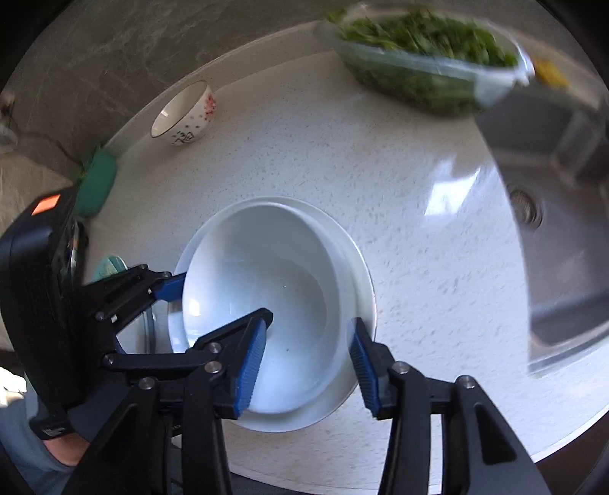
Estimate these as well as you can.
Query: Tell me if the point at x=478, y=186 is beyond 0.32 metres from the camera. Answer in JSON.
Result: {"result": false}
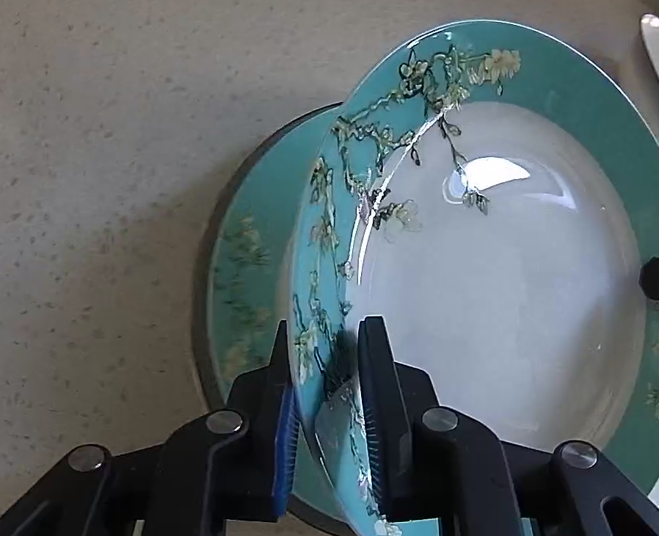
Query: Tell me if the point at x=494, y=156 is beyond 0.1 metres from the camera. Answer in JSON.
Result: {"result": true}
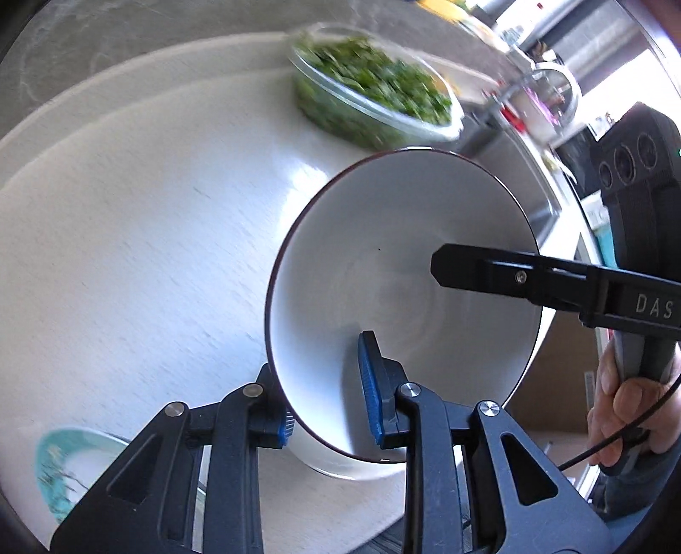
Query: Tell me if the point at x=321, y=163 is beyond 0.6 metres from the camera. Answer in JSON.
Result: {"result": false}
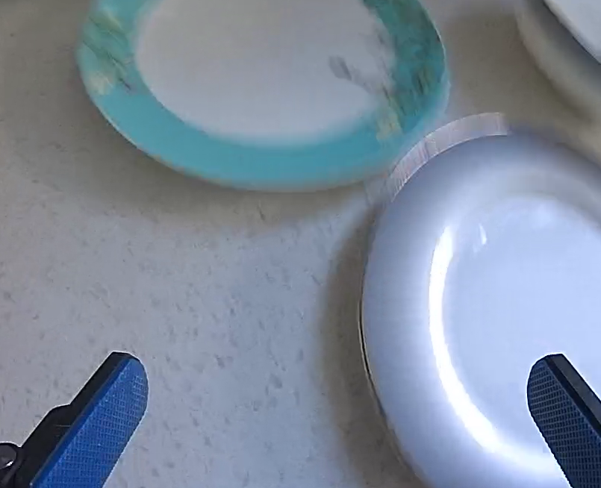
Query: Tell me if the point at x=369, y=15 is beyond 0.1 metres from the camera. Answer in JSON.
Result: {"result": true}
